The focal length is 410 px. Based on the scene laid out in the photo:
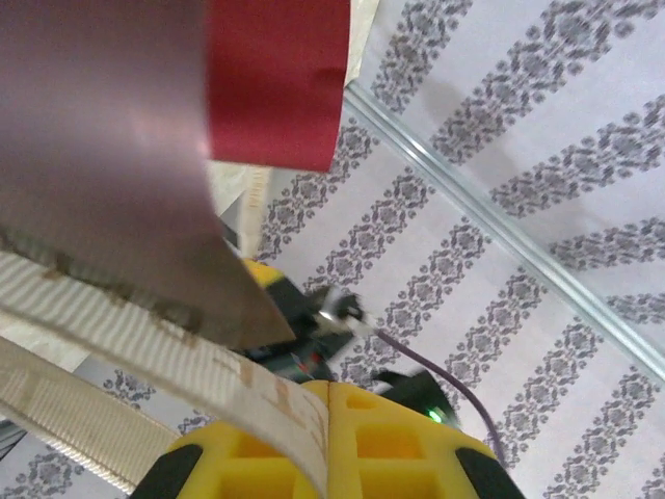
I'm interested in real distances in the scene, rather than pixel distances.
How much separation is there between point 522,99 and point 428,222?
275 millimetres

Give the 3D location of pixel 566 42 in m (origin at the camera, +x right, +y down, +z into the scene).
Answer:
(0.239, -0.209, 0.401)

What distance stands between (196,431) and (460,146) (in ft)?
2.173

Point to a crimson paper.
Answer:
(275, 84)

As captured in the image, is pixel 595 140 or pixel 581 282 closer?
pixel 595 140

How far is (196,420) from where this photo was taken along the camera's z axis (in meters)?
0.643

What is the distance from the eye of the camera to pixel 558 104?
464 mm

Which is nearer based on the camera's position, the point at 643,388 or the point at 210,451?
the point at 210,451

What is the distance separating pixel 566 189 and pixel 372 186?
0.302 metres

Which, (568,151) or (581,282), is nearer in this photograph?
(568,151)

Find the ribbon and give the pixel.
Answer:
[157,344]

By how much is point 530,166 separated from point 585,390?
42.8 centimetres

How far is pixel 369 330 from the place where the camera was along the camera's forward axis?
0.383 meters

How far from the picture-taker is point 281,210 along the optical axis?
0.701 m

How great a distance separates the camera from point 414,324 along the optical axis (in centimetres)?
70.3

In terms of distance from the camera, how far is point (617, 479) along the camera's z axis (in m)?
0.705

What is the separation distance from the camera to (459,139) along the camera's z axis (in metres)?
0.643

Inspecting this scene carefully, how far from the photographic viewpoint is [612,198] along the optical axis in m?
0.517

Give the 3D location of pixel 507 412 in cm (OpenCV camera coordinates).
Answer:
(31.4, 27.5, 70.0)
